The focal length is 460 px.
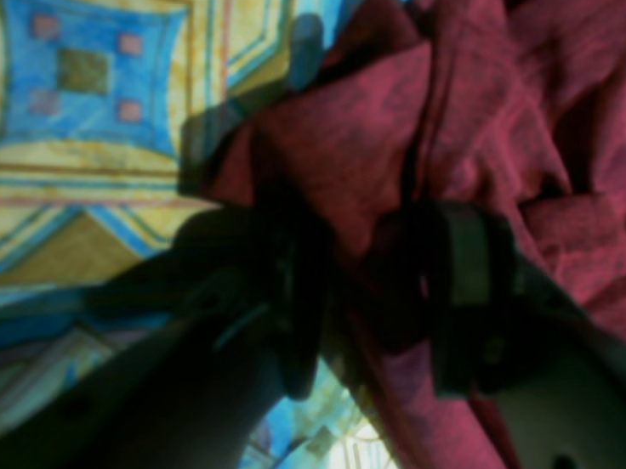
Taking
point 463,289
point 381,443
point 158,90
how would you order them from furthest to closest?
point 381,443, point 158,90, point 463,289

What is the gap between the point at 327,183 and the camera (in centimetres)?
10.0

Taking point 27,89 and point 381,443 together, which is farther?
point 381,443

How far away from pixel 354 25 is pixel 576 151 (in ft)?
0.26

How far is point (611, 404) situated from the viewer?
5.7 cm

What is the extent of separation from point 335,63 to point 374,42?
1.1 centimetres

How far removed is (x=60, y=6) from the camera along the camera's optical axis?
3.69 inches

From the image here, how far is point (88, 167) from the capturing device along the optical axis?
97mm

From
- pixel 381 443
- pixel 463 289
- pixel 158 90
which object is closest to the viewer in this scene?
pixel 463 289

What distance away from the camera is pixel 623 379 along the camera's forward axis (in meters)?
0.06

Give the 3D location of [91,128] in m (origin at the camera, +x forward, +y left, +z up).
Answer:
(0.097, 0.041, 0.020)

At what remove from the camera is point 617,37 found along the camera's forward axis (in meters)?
0.13

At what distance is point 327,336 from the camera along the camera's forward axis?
10.9cm

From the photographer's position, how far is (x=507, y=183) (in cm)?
12.2

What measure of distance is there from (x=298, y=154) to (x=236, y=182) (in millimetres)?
14

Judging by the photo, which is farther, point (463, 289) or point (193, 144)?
point (193, 144)

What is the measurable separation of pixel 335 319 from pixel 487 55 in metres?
0.08

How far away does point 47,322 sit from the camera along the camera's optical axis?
9.6 centimetres

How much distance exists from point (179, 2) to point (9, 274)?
61 millimetres

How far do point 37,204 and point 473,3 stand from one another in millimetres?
108

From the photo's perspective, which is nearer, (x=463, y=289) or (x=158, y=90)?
(x=463, y=289)

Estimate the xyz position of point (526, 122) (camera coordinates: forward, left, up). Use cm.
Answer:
(12.4, -6.0, 3.2)

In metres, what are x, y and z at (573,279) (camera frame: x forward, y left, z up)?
(0.132, -0.081, -0.014)
